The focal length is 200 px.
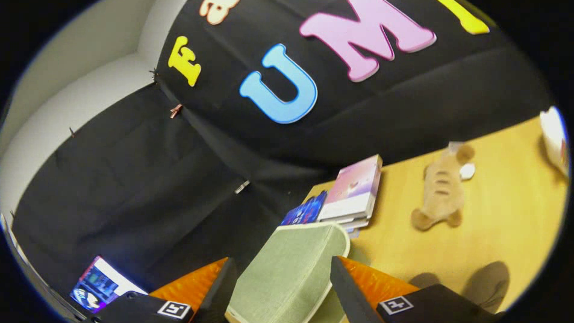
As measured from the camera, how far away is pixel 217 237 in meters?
0.979

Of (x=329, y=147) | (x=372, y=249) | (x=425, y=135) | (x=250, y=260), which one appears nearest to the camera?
(x=372, y=249)

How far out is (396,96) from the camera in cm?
53.7

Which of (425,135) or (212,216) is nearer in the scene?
(425,135)

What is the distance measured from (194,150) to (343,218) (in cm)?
103.7

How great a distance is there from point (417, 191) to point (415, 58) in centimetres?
44.8

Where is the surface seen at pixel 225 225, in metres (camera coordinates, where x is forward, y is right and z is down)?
(1.035, -0.353, 0.415)

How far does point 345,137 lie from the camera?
758 mm

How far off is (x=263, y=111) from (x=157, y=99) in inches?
36.57

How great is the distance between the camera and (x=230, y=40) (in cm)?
70.8

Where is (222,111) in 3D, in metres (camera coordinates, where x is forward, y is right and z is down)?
(1.044, -0.359, -0.331)

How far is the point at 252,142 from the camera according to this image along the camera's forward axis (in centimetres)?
110.4

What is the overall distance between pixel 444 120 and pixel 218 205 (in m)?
1.177

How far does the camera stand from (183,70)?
994 mm

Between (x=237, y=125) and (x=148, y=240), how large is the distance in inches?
34.37

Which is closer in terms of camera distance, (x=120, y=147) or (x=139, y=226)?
(x=139, y=226)

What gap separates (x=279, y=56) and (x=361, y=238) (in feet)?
2.483

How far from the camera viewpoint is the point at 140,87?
113.5 cm

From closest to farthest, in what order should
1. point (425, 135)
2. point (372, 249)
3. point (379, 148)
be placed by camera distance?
1. point (372, 249)
2. point (425, 135)
3. point (379, 148)

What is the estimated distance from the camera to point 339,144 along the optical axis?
800 mm

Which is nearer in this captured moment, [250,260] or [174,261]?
[174,261]

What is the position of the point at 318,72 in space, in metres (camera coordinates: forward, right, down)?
(0.629, 0.112, -0.366)

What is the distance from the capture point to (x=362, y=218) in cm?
43.2
